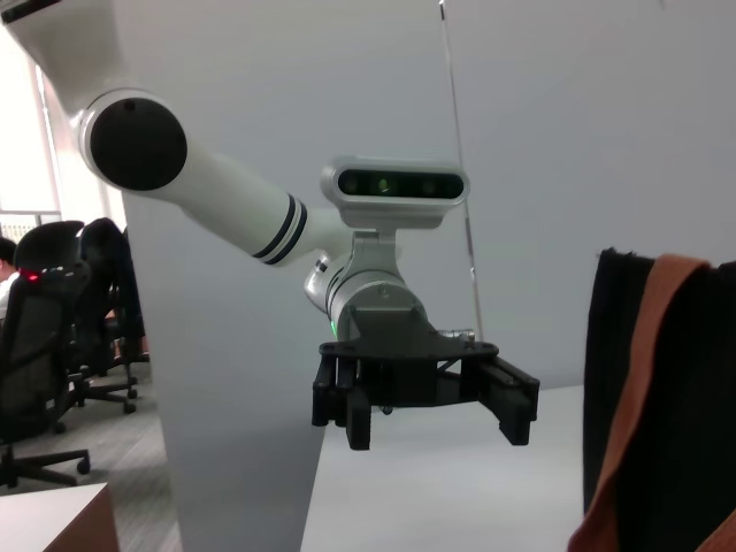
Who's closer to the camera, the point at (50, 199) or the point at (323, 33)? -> The point at (323, 33).
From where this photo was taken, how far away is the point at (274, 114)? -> 820 mm.
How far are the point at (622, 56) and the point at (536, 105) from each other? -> 108 mm.
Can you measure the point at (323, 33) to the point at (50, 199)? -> 4201 mm.
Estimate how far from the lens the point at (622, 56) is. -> 799 mm.
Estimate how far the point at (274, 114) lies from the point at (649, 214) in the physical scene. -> 456 mm.
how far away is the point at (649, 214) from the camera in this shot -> 826 mm.
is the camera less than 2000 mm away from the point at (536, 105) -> Yes.
